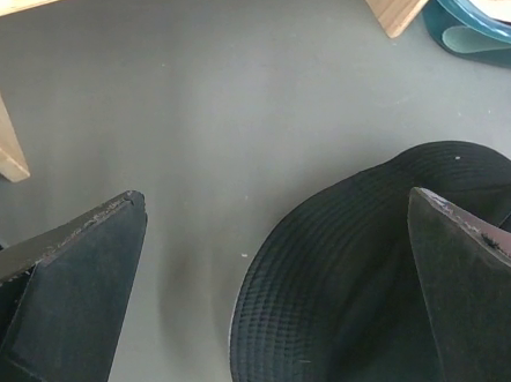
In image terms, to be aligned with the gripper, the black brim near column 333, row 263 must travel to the left.
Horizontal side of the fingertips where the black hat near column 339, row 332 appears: right
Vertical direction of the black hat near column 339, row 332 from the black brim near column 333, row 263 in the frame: down
